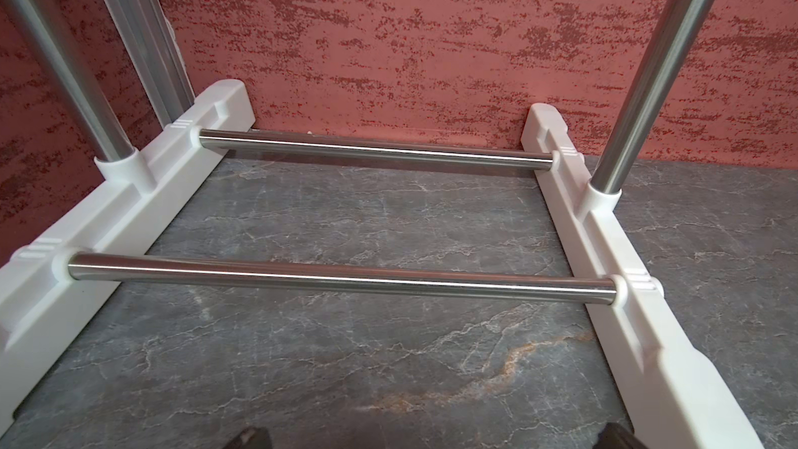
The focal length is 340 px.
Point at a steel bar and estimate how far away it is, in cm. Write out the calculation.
Pixel: (91, 267)
Endpoints: (68, 265), (615, 290)
Size in pixels = sqrt((615 - 68)**2 + (290 - 265)**2) = 548 px
Physical size ~ 33.5 cm
Distance = focal length * physical size / size in pixels = 340 * 33.5 / 548 = 20.8 cm
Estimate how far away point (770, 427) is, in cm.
20.3
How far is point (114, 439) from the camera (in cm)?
17.3
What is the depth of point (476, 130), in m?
0.438
